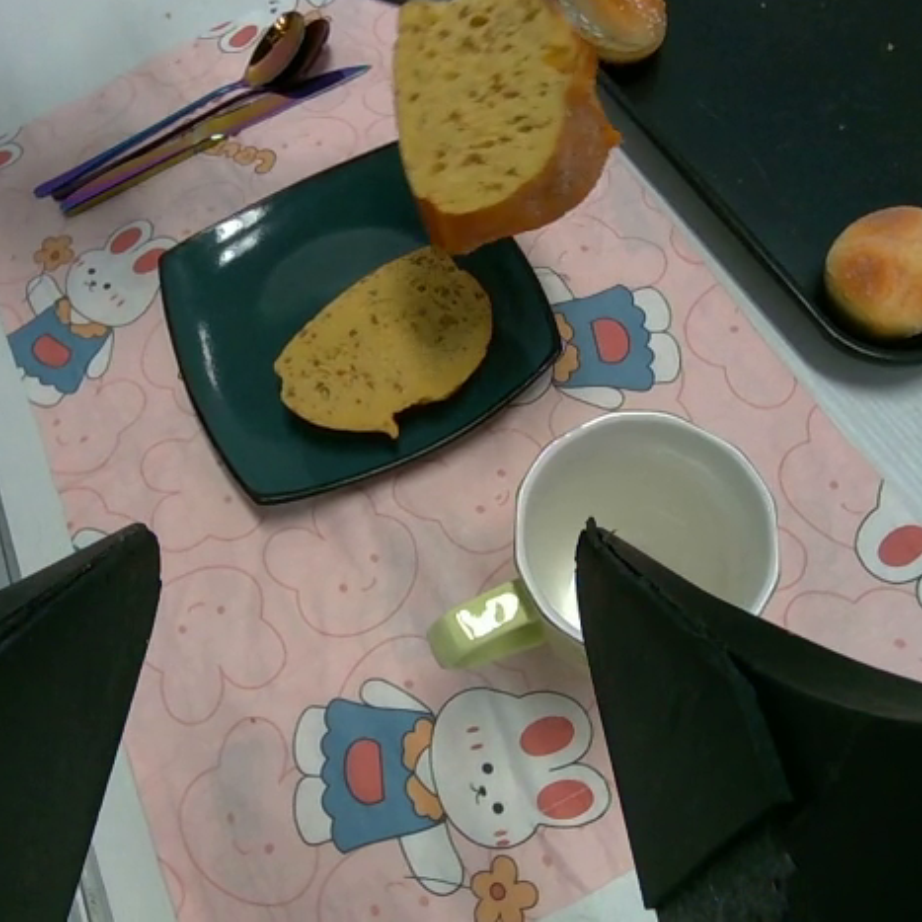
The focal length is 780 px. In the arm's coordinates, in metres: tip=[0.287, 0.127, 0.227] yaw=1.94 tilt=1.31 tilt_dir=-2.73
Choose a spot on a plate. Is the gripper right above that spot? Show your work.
Plate: at (247, 281)
Where the gripper would land: (435, 658)
Offset right in the picture ≈ -0.108 m
Offset up in the picture ≈ 0.217 m
Picture right, in the arm's axes = (cos(yaw), sin(yaw)) = (cos(1.94), sin(1.94)) = (-0.361, 0.933)
Picture up, in the arm's axes = (-sin(yaw), cos(yaw)) = (-0.933, -0.361)
Move = offset right × picture right + offset up × picture up = -0.108 × (-0.361, 0.933) + 0.217 × (-0.933, -0.361) = (-0.163, -0.179) m
Goal = tip + move = (0.287, 0.127) + (-0.163, -0.179) = (0.124, -0.052) m
Length of the move = √((-0.163)² + (-0.179)²) = 0.242 m
Lined up (within 0.02 m)? 0.242 ≥ 0.02, so no
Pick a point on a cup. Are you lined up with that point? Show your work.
Cup: at (660, 482)
Where the gripper would land: (435, 658)
Offset right in the picture ≈ 0.077 m
Offset up in the picture ≈ 0.053 m
Picture right, in the arm's axes = (cos(yaw), sin(yaw)) = (cos(1.94), sin(1.94)) = (-0.361, 0.933)
Picture up, in the arm's axes = (-sin(yaw), cos(yaw)) = (-0.933, -0.361)
Move = offset right × picture right + offset up × picture up = 0.077 × (-0.361, 0.933) + 0.053 × (-0.933, -0.361) = (-0.077, 0.053) m
Goal = tip + move = (0.287, 0.127) + (-0.077, 0.053) = (0.210, 0.180) m
Length of the move = √((-0.077)² + 0.053²) = 0.093 m
Lined up (within 0.02 m)? 0.093 ≥ 0.02, so no
